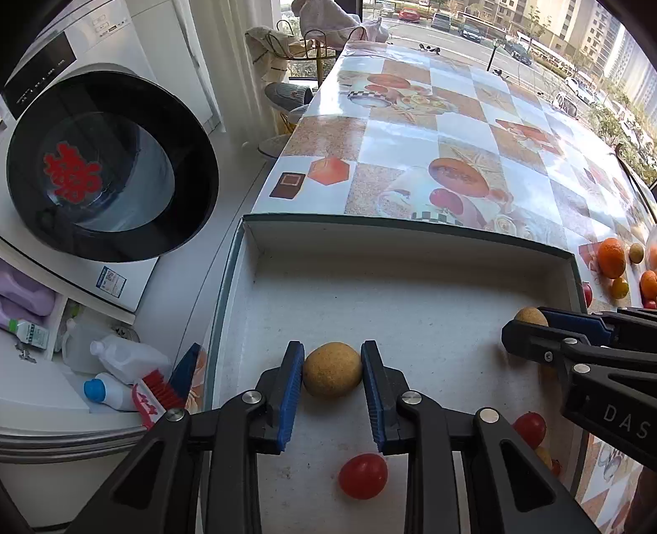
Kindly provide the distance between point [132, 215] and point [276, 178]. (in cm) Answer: Approximately 52.6 cm
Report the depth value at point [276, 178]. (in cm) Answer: Approximately 18.4 cm
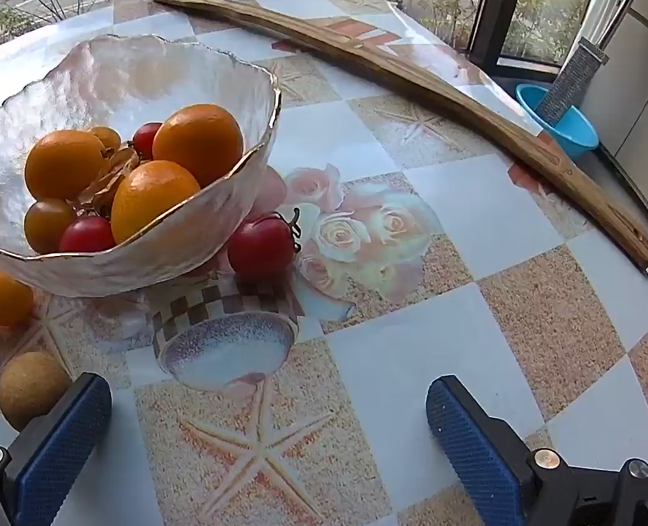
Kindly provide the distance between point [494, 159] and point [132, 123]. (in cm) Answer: Approximately 19.2 cm
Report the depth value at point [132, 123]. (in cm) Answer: Approximately 16.3 cm
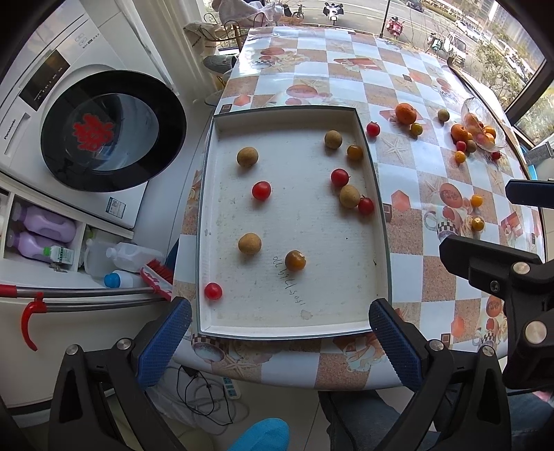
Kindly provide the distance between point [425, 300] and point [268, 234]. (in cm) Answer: Approximately 22.4 cm
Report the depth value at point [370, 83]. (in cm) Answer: Approximately 30.3 cm
